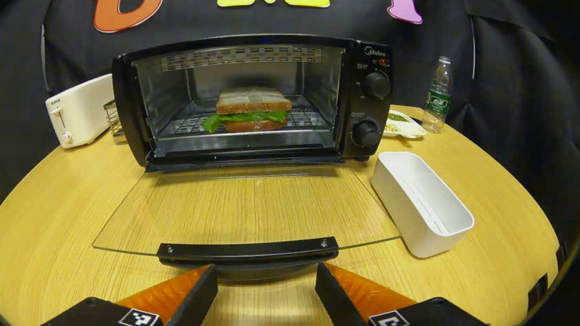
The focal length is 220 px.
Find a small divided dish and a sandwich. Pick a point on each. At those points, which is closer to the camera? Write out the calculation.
Small divided dish: at (430, 214), depth ≈ 20.5 cm
Sandwich: at (251, 106), depth ≈ 25.8 cm
Depths: 20.5 < 25.8
Answer: small divided dish
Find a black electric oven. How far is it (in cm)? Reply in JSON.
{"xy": [328, 72], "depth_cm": 24.9}
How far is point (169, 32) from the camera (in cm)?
44.4
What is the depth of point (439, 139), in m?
0.370
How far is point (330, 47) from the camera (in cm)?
18.9
